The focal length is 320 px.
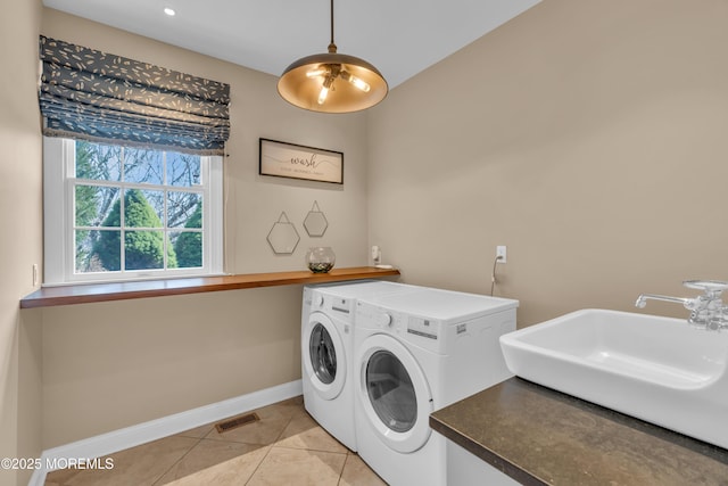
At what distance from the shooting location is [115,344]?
197 centimetres

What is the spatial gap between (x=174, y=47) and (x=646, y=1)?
2.66m

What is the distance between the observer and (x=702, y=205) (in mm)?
1328

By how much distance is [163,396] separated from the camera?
2.12m

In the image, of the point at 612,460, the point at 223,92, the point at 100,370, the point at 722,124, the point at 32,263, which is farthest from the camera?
the point at 223,92

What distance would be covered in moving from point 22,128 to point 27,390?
122 cm

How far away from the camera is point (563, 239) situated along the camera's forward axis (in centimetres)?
175

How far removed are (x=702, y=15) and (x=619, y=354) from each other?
4.65 ft

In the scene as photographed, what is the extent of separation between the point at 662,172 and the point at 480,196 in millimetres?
904

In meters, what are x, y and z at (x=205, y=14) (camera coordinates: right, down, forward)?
(-0.92, -1.33, 1.89)

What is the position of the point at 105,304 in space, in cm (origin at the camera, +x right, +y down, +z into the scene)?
(-154, 37, 194)

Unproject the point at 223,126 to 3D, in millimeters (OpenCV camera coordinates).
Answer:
(-994, -821, 2299)

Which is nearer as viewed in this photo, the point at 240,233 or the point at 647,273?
the point at 647,273

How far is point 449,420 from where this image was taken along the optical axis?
29.2 inches

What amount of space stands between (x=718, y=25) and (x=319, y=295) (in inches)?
89.7

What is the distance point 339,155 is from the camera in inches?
115

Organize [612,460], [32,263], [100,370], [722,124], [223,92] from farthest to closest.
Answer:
1. [223,92]
2. [100,370]
3. [32,263]
4. [722,124]
5. [612,460]

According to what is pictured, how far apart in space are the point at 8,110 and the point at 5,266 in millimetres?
616

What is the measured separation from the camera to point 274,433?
2.13 meters

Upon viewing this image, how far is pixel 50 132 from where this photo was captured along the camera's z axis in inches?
70.0

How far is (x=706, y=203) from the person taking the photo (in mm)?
1319

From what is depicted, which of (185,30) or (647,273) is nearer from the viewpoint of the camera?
(647,273)

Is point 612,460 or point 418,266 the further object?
point 418,266
